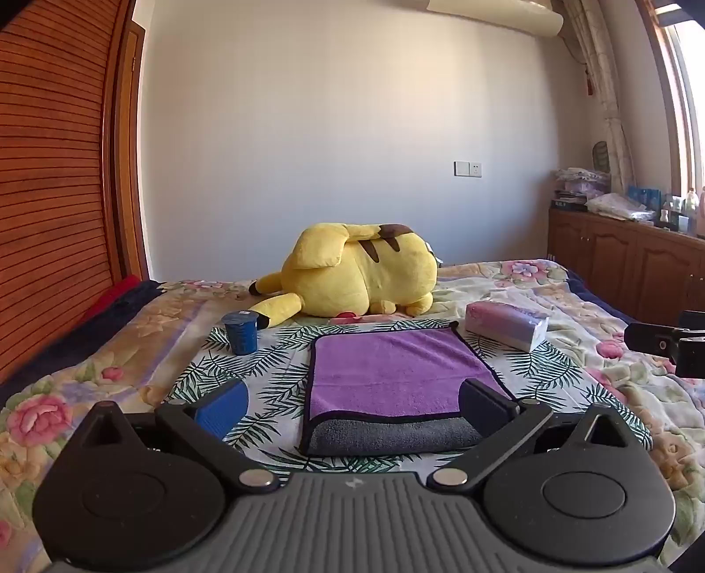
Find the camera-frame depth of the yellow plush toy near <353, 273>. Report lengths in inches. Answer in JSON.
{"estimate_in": 29}

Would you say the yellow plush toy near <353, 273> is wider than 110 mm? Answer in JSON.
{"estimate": true}

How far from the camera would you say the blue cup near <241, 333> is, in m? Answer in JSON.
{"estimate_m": 0.53}

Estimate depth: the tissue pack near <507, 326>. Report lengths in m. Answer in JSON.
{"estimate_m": 0.54}

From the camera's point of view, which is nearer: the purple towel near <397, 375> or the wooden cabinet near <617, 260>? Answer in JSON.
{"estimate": "purple towel"}

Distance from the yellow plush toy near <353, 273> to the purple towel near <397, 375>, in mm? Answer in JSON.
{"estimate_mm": 322}

